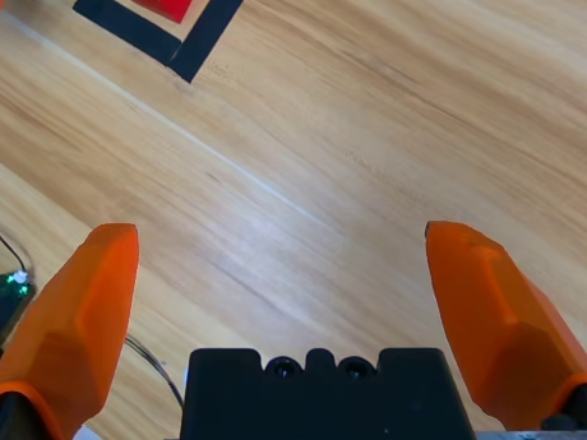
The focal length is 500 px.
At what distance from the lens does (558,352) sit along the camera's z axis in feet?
0.320

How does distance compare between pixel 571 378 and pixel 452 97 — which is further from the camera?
pixel 452 97

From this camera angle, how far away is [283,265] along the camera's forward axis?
32.0cm

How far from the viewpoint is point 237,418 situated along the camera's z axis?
0.235ft

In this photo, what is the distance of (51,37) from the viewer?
33.4 cm

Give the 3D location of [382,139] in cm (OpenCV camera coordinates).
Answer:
(5.4, -5.0, 31.1)

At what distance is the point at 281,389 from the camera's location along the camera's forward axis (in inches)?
3.01

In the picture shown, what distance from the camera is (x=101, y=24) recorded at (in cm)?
32.9

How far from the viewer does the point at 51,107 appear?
335 millimetres

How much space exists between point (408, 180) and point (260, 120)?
10.0 centimetres

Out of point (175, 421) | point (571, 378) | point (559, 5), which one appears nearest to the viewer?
point (571, 378)

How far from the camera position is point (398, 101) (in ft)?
1.016

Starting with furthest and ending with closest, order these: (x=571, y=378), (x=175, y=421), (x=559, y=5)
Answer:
(x=175, y=421) > (x=559, y=5) > (x=571, y=378)

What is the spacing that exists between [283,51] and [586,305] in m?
0.237

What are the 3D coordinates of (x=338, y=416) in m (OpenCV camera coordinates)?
(0.006, 0.028, 0.073)

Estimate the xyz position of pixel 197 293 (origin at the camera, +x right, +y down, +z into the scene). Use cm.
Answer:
(-6.3, 4.9, 32.7)

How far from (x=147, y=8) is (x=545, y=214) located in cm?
28.3

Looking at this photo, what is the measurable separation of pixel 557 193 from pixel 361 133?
0.119 meters

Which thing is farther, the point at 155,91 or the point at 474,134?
the point at 155,91

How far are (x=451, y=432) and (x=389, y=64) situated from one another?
0.892 feet

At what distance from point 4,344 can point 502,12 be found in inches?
15.47

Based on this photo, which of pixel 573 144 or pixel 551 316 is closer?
pixel 551 316

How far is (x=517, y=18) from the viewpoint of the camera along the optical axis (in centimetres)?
30.1
